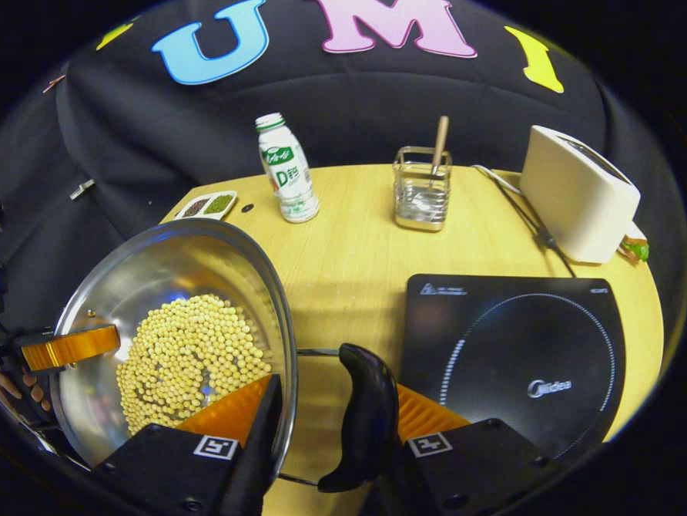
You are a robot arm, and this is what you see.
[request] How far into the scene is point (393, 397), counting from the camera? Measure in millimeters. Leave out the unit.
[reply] 93
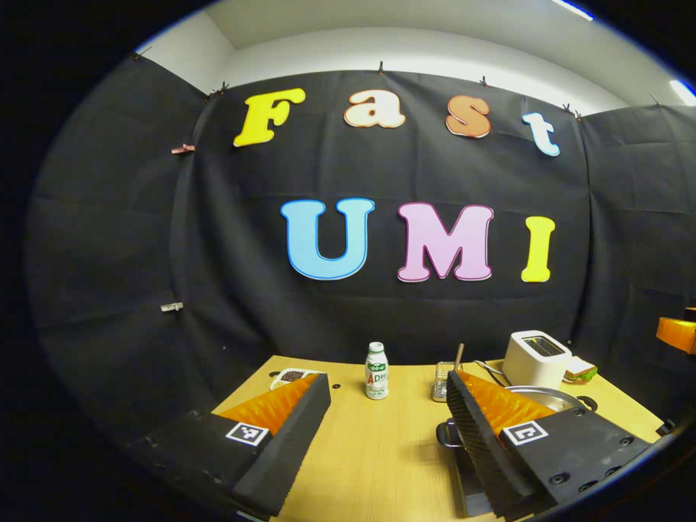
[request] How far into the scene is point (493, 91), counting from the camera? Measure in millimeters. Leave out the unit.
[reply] 751
